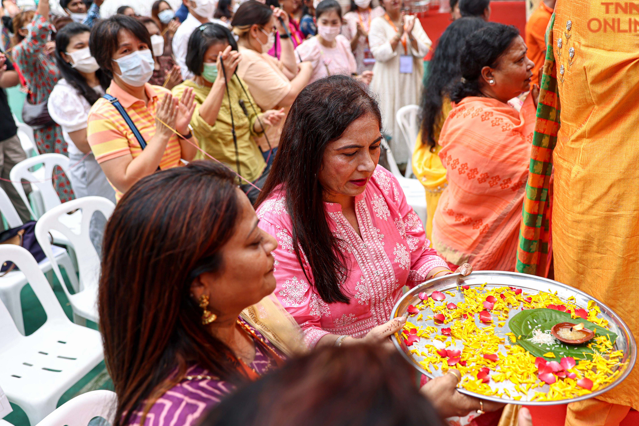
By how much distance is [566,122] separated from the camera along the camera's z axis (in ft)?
6.41

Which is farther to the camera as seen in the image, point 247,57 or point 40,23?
point 40,23

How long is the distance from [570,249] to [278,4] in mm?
6207

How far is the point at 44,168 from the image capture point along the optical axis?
378cm

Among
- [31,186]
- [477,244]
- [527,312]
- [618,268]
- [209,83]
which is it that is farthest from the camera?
[31,186]

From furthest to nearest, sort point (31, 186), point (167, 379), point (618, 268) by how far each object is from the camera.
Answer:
point (31, 186)
point (618, 268)
point (167, 379)

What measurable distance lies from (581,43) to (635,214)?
0.61m

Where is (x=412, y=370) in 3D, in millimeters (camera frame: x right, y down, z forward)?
(126, 214, 722)

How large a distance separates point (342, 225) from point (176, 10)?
13.8 metres

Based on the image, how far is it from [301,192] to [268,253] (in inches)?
18.6

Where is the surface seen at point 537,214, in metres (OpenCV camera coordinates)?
(0.91, 0.01, 2.20)

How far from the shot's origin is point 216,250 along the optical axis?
107 cm

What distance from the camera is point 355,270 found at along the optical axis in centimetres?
171

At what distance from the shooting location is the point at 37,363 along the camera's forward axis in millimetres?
2405

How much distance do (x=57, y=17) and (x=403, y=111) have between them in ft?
14.9

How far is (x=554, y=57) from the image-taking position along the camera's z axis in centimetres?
203

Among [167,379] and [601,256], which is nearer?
[167,379]

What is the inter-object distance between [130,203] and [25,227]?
8.31 feet

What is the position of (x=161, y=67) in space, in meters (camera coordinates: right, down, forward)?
(-1.67, -1.55, 5.67)

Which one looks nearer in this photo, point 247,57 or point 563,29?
point 563,29

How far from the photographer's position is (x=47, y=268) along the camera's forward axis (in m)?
3.25

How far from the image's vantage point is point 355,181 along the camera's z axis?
5.49ft

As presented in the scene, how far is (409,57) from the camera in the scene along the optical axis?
5593 mm
